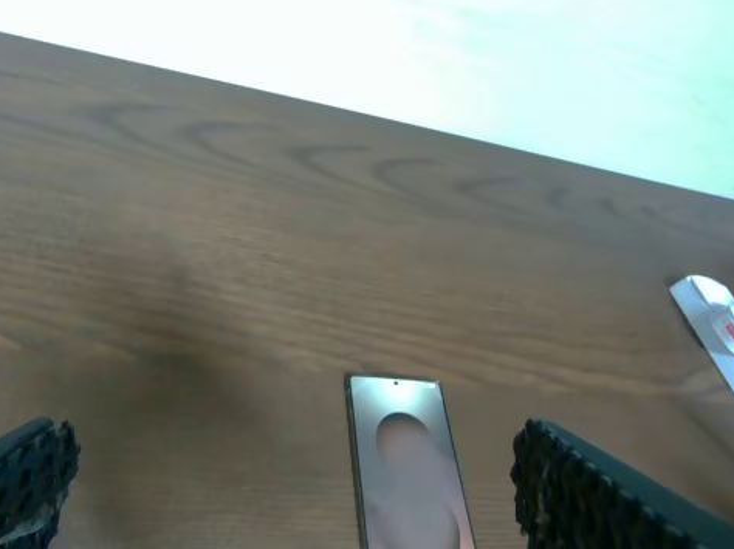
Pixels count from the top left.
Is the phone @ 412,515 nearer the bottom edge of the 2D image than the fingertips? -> Yes.
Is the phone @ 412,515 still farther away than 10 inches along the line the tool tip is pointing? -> No
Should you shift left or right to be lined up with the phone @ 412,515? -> Right, judging by the image.
